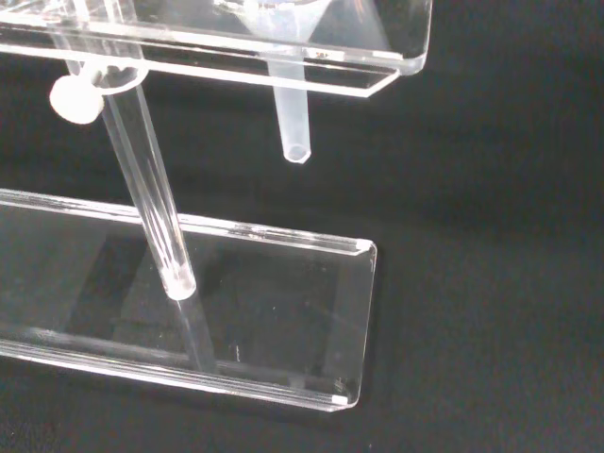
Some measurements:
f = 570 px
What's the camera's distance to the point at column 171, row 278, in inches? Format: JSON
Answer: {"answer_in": 11.1}
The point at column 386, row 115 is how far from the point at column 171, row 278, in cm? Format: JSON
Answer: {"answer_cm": 19.3}
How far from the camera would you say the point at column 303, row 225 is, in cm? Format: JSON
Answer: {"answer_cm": 33.6}
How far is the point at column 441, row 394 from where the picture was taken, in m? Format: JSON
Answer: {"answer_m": 0.273}
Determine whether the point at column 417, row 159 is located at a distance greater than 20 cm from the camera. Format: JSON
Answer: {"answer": true}
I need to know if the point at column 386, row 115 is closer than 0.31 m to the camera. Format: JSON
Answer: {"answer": false}
